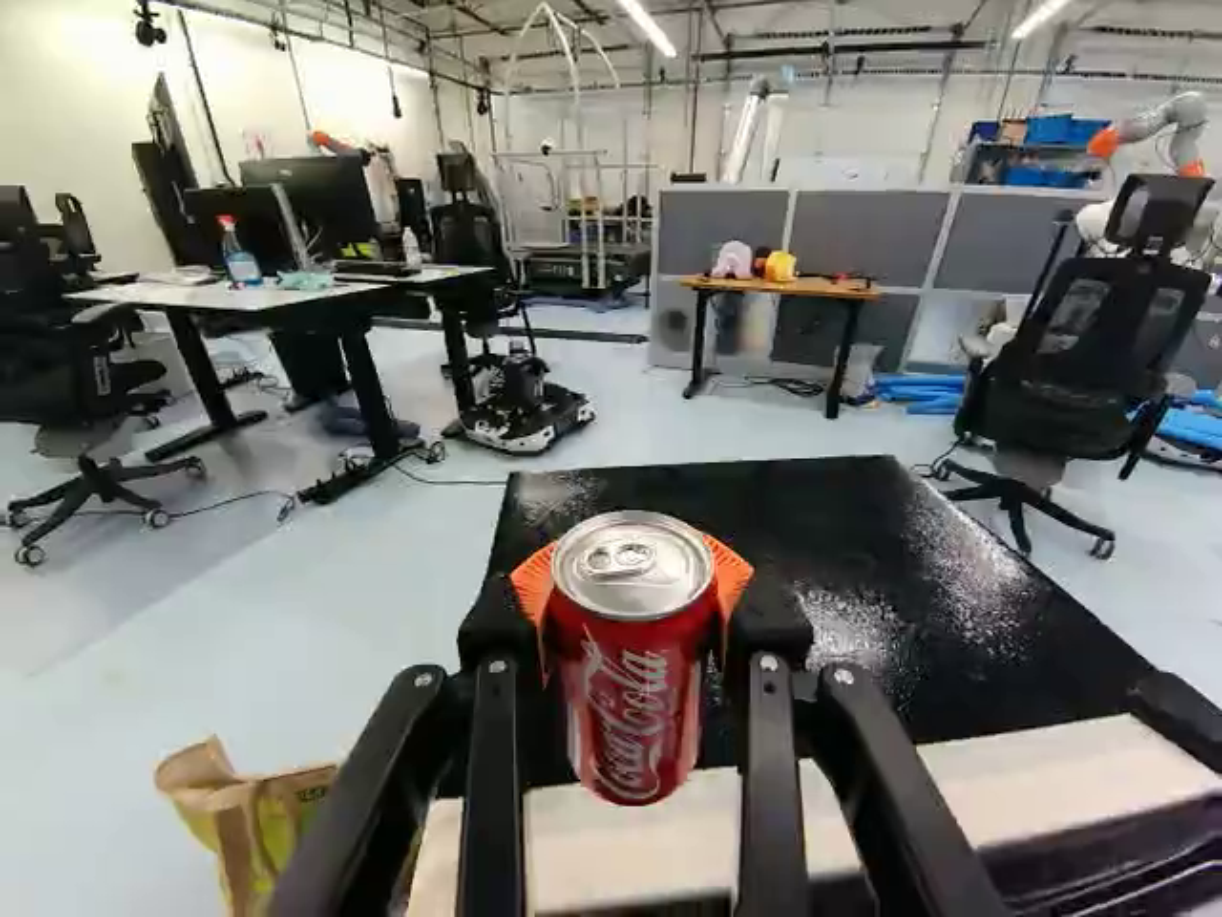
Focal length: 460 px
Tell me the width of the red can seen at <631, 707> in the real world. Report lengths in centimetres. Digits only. 4.8
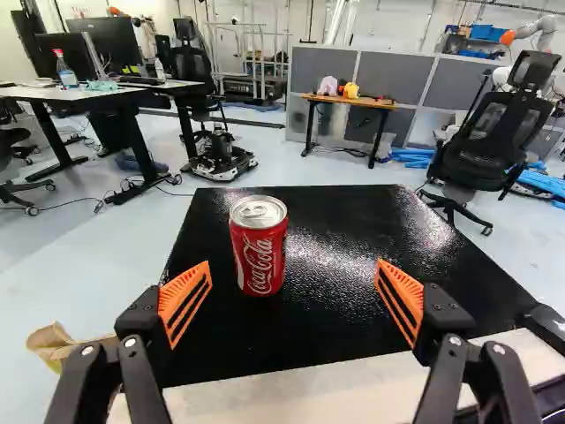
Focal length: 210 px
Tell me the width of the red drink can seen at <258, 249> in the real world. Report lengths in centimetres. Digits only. 5.3
